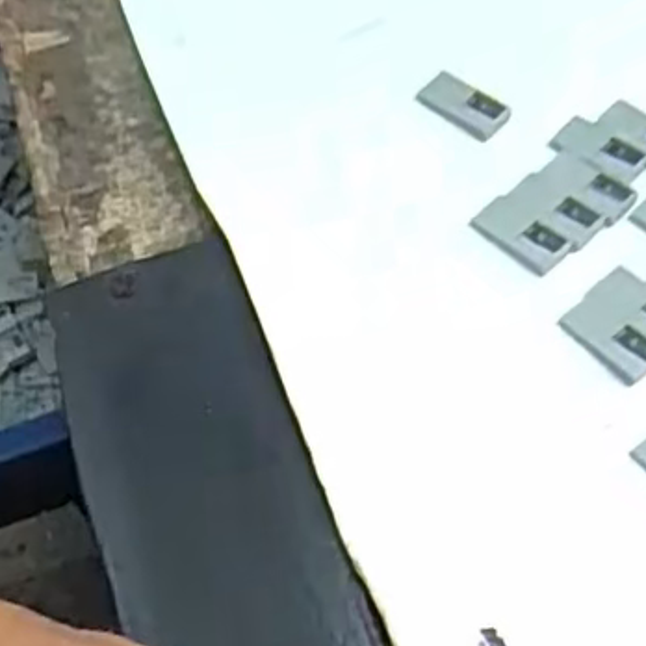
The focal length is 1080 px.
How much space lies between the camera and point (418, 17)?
1.600 feet

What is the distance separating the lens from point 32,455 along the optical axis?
0.410 m

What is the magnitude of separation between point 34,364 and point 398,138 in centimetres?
20.4

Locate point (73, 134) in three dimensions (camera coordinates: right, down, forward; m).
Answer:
(-0.080, -0.059, 0.357)

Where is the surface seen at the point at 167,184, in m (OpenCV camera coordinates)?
(-0.047, -0.042, 0.340)

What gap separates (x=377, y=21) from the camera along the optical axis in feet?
1.588

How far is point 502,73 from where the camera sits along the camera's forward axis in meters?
0.522

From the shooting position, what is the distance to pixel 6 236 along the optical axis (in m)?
0.528

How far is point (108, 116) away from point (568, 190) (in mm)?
149

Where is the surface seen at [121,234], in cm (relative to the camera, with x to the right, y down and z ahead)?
(-6.0, -2.6, 33.2)

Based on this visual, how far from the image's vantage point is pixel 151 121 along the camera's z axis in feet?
1.170

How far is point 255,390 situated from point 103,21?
0.169 metres

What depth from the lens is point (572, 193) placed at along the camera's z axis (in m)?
0.319

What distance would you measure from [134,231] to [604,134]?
14.4 cm

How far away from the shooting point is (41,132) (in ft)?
1.179

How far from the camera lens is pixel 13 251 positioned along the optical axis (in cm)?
52.1
